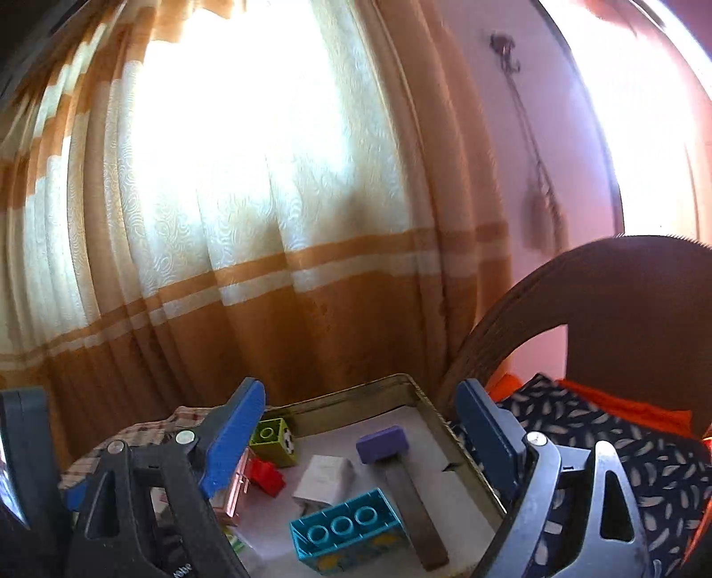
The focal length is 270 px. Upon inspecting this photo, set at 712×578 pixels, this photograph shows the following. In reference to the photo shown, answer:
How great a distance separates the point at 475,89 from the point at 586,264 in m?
0.381

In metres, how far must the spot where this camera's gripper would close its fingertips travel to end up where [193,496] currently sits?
0.094

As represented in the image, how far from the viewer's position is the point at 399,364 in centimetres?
50.6

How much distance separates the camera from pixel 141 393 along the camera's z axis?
51.7cm

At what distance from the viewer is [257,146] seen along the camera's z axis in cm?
41.4

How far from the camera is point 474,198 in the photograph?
0.411 meters

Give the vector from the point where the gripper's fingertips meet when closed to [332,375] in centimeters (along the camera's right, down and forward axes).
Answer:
(-4.7, 8.4, 33.9)

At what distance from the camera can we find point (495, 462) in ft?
0.234

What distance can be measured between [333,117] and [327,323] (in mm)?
376

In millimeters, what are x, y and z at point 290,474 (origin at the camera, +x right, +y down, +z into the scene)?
(-64, 159, 218)

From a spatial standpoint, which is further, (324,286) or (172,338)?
(172,338)

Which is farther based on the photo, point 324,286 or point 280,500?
point 324,286

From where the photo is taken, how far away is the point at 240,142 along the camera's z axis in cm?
40.4

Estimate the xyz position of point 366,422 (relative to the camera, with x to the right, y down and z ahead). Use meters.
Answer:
(0.007, 0.121, 0.267)

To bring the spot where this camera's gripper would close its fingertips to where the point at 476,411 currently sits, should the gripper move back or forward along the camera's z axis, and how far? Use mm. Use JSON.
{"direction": "back", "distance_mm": 39}

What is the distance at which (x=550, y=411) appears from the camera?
0.954 feet

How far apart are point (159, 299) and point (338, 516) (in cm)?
55.3

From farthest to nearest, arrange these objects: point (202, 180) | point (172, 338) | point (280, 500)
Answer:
point (172, 338), point (202, 180), point (280, 500)

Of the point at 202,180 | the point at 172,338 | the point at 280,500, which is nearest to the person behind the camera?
the point at 280,500

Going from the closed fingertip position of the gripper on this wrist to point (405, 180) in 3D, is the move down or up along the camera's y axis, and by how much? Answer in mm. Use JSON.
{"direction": "up", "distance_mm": 217}

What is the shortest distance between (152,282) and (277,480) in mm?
502

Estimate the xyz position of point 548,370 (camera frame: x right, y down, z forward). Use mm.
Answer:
(420, 142, 490)

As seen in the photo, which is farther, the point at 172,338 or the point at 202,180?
the point at 172,338

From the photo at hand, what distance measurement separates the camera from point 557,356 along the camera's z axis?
46.8 cm

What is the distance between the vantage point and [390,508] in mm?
128

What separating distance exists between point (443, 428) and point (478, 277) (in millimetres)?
314

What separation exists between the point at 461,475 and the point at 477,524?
4.7cm
